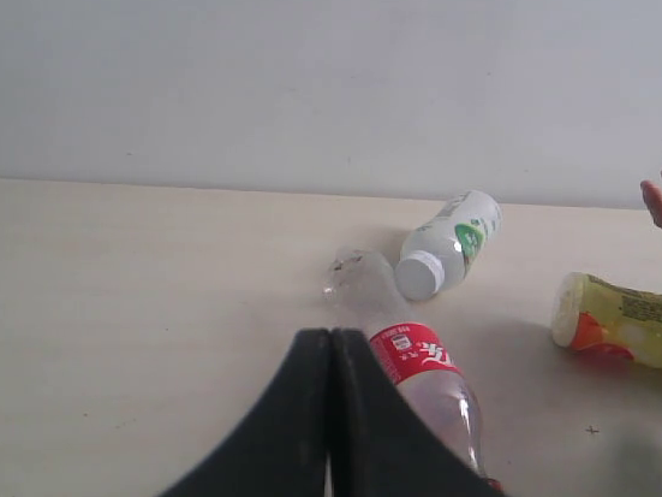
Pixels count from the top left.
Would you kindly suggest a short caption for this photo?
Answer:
Drink containers lying on a pale tabletop
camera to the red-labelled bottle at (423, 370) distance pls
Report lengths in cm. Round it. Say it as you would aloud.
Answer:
Thirty-seven centimetres.
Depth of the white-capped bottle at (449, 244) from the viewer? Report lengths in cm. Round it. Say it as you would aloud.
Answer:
Fifty-three centimetres.
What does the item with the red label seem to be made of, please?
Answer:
Clear plastic
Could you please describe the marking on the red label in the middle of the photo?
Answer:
The red label has white lettering printed on it.
